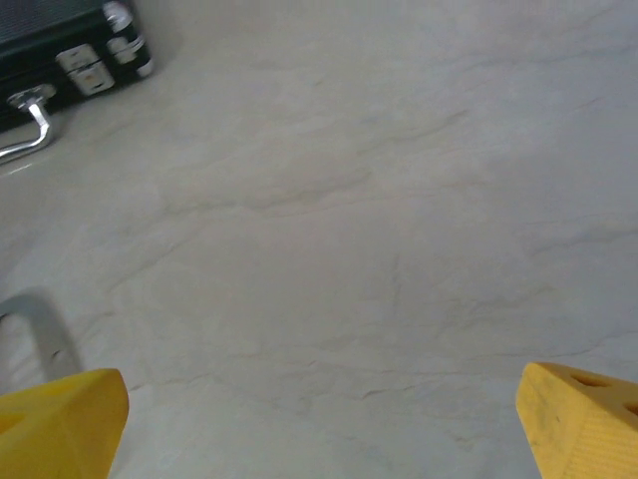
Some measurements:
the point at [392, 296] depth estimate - 24 centimeters
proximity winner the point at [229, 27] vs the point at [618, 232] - The point at [618, 232]
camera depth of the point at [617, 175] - 27 centimeters
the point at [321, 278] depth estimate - 25 centimeters
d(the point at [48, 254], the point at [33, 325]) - 5 centimeters
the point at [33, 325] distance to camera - 26 centimeters
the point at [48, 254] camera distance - 28 centimeters
